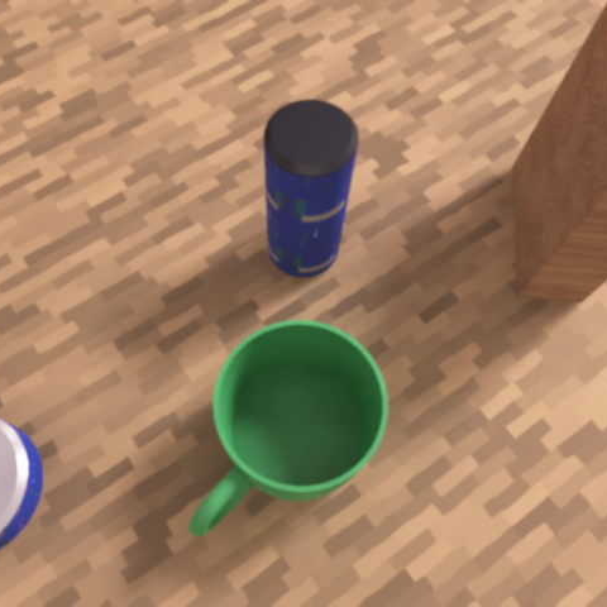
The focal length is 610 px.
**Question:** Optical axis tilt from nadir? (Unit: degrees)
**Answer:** 23

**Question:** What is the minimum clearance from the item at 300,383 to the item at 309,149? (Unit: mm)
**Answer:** 62

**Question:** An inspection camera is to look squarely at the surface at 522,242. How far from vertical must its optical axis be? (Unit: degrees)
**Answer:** 90

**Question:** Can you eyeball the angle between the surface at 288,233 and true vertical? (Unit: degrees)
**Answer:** 0

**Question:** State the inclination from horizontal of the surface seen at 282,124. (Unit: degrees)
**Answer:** 0

